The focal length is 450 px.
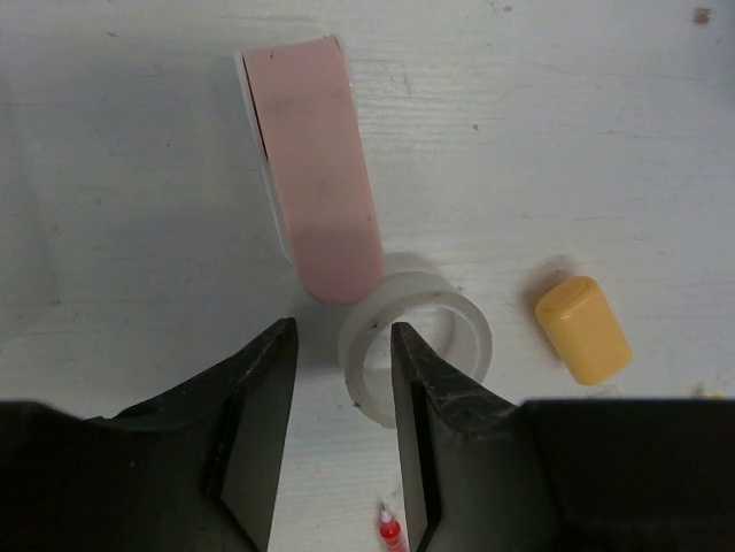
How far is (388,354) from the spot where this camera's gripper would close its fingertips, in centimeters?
2.4

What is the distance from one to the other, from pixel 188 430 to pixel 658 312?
0.623 ft

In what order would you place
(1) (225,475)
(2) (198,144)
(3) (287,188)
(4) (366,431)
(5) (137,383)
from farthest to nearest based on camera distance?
1. (4) (366,431)
2. (5) (137,383)
3. (2) (198,144)
4. (3) (287,188)
5. (1) (225,475)

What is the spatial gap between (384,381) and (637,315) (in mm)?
107

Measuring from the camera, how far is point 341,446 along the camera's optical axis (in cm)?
17.3

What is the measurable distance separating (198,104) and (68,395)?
0.334ft

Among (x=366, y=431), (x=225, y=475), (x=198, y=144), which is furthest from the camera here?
(x=366, y=431)

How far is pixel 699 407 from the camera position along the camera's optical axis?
3.4 cm

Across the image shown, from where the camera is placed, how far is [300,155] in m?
0.102

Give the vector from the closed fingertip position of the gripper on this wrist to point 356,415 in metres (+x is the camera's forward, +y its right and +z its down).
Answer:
(0.020, 0.004, 0.034)

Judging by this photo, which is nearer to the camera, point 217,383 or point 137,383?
point 217,383

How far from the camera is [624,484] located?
0.030m

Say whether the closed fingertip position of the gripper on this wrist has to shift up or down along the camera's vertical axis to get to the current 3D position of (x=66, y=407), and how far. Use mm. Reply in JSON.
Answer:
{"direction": "down", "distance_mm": 25}

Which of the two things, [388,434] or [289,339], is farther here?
[388,434]

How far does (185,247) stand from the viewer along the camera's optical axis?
0.451 feet

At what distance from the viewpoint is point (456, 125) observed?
0.142 meters

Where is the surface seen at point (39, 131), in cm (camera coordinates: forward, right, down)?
(12.0, -8.6, -4.0)

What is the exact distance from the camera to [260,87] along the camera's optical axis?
0.100 m

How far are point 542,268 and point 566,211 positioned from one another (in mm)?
22

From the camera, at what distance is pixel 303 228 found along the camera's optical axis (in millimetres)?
105

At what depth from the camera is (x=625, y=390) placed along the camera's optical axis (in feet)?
0.632

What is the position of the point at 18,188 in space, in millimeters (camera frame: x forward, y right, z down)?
(124, -94, -26)

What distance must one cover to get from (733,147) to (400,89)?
128mm

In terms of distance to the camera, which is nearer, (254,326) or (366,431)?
(254,326)

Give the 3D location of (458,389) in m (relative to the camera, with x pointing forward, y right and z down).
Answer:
(0.088, 0.019, 0.021)

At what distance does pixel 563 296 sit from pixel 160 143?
13.7 cm

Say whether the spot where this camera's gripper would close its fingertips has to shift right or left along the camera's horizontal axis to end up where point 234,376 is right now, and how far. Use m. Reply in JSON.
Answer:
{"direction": "left", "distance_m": 0.021}
